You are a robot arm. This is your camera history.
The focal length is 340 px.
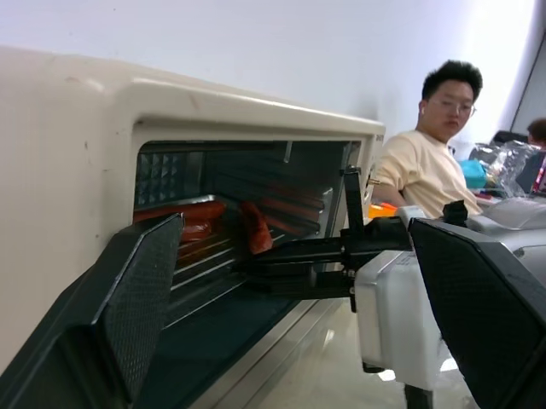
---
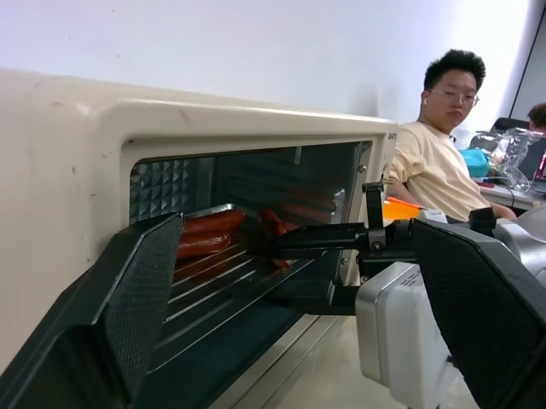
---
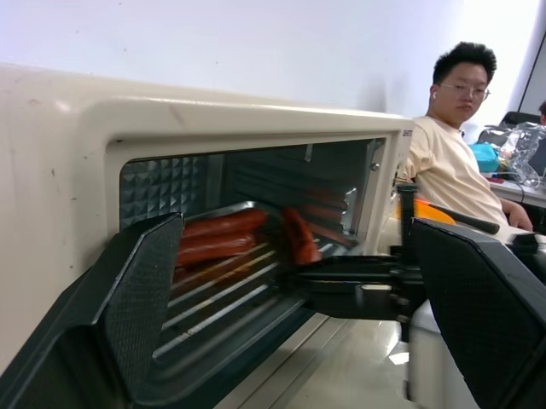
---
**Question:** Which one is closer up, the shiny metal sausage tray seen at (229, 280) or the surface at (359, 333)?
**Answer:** The shiny metal sausage tray seen at (229, 280) is in front.

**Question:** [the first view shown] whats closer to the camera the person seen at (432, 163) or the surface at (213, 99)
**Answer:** It looks like the surface at (213, 99) is nearer.

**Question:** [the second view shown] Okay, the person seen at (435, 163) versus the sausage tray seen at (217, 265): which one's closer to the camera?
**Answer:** The sausage tray, I think.

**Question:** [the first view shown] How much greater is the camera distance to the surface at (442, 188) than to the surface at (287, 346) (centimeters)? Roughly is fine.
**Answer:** That's about 82 centimetres.

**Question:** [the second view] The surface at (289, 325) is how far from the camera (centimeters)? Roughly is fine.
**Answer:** Somewhere near 29 centimetres.

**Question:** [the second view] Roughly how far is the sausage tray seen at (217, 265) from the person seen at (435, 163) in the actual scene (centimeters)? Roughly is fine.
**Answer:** I get 102 centimetres.

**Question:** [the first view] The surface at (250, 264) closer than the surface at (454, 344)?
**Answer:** no

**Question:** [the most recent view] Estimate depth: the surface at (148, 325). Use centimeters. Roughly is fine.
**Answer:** 7 centimetres or so.

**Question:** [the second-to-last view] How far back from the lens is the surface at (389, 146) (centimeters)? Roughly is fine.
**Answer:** I'd say 32 centimetres.

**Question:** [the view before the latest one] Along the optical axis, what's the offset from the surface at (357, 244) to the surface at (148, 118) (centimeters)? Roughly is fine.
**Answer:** Looks like -13 centimetres.

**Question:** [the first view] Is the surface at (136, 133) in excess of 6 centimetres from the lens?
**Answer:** yes

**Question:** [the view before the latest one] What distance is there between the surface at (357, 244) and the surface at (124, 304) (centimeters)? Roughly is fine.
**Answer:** They're about 18 centimetres apart.

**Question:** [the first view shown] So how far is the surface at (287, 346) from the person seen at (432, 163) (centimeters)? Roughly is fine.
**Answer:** Straight line: 101 centimetres.

